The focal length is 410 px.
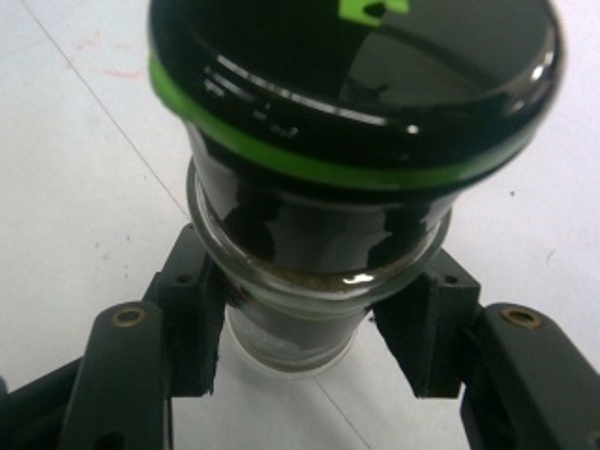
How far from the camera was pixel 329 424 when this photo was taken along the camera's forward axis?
132mm

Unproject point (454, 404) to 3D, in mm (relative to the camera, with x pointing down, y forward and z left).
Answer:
(58, 138, -50)

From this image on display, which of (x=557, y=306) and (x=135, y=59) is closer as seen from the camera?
(x=557, y=306)

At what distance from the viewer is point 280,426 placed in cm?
13.1

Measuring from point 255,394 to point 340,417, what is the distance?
0.03m

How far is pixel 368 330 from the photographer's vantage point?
14.8cm

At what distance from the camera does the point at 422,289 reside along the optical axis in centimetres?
7.6

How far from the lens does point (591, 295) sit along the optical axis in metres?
0.16

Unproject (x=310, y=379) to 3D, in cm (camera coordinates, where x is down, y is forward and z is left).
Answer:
(5.2, 13.9, -0.3)

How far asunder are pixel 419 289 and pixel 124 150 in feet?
0.51

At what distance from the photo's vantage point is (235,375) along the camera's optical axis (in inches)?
5.43

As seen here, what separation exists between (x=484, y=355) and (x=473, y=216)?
119 mm

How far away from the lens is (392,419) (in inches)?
5.28

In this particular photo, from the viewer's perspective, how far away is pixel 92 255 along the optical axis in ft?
0.52

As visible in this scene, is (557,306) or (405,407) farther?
(557,306)

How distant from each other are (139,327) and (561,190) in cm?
18.6

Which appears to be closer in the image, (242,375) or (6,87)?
(242,375)
